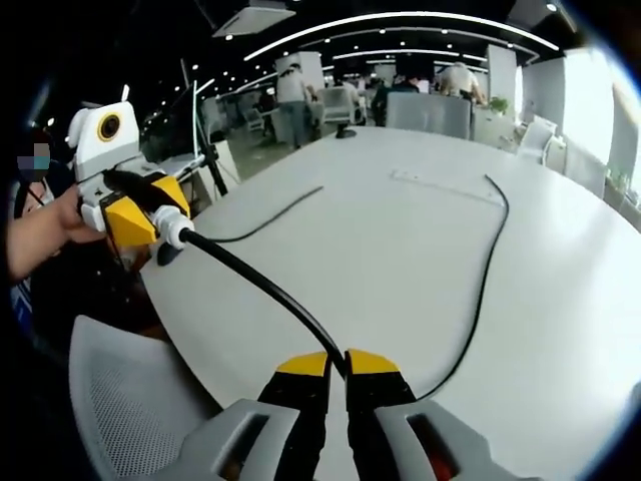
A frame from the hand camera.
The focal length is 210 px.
**Question:** Where along the depth axis is the gland at [172, 228], counting from the camera? Tell me briefly.
**Answer:** The gland at [172, 228] appears at a camera distance of 0.098 m.

**Question:** Where along the depth axis is pixel [391, 412], counting from the camera? Tell me briefly.
**Answer:** Pixel [391, 412] appears at a camera distance of 0.049 m.

**Question:** Where along the depth axis is pixel [311, 285], counting from the camera? Tell me briefly.
**Answer:** Pixel [311, 285] appears at a camera distance of 0.299 m.

